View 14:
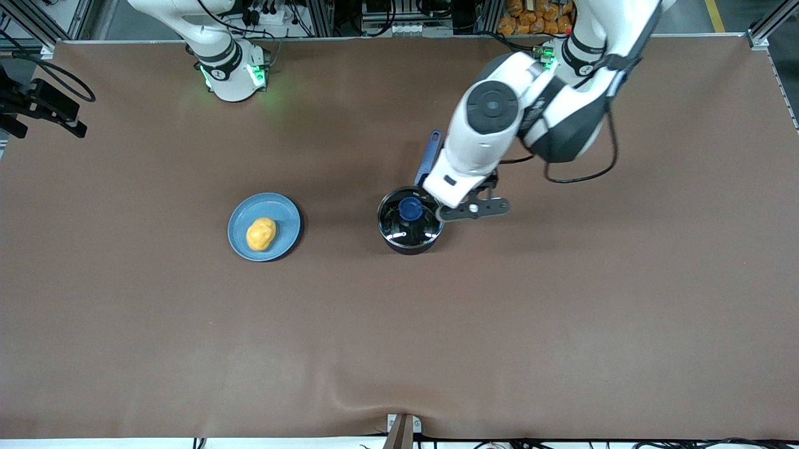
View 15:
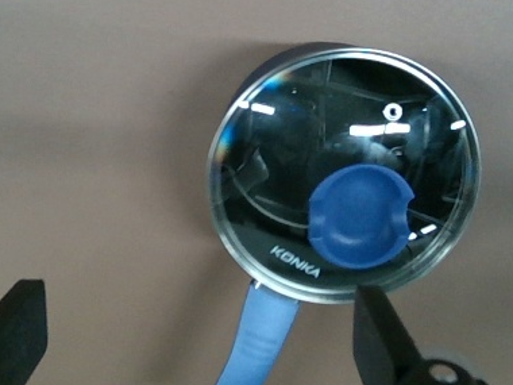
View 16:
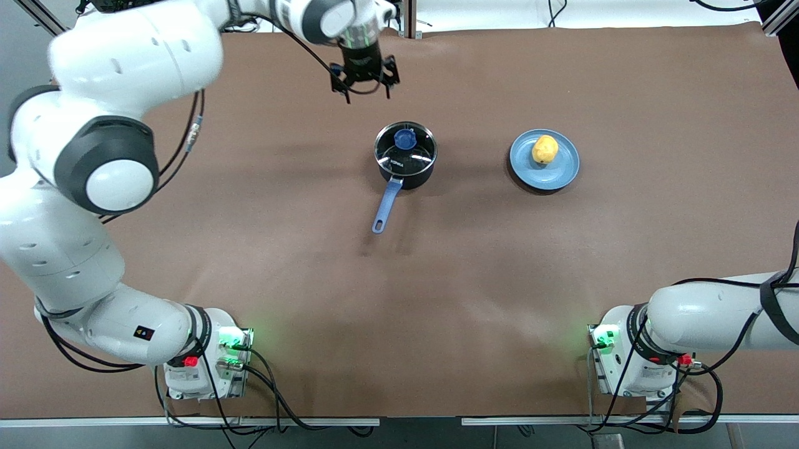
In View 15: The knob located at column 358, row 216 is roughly 0.056 m across.
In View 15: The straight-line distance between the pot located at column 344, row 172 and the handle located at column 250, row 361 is 0.165 m.
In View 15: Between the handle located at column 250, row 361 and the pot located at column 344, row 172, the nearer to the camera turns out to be the pot.
